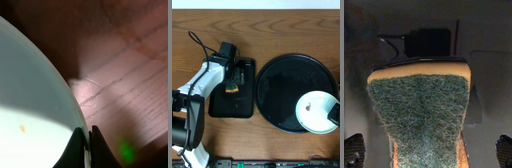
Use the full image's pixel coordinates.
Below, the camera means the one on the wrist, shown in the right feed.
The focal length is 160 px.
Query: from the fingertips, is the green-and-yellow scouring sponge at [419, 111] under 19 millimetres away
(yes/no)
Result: no
